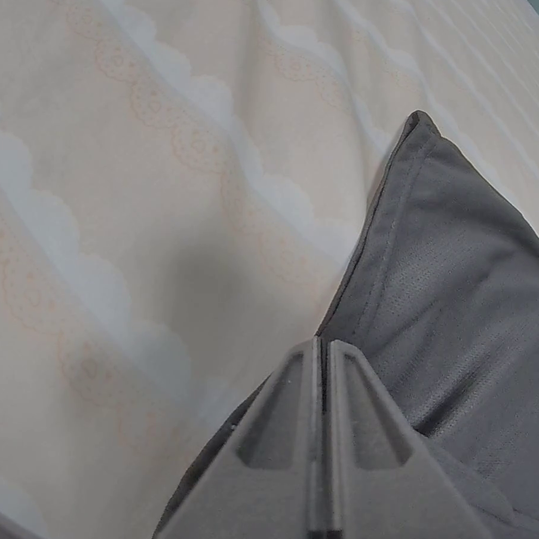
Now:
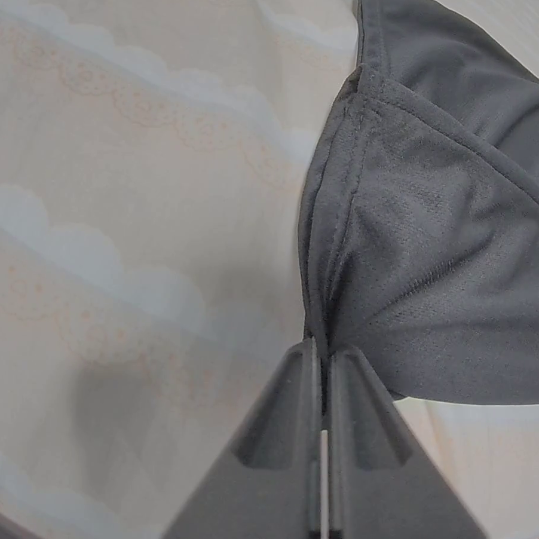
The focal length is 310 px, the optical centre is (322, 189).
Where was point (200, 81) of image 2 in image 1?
[108, 282]
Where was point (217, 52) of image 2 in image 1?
[147, 238]
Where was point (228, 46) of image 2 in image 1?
[166, 230]
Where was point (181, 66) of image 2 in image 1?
[93, 250]
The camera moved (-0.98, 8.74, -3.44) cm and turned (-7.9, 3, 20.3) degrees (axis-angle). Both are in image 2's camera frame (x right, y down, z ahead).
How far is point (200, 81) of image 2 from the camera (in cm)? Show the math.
In image 1: (108, 282)
Lens distortion: too large to triangulate
Depth by eye ≈ 12.2 cm
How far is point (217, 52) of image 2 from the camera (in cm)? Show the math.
In image 1: (147, 238)
Lens distortion: too large to triangulate
Depth by eye ≈ 13.2 cm
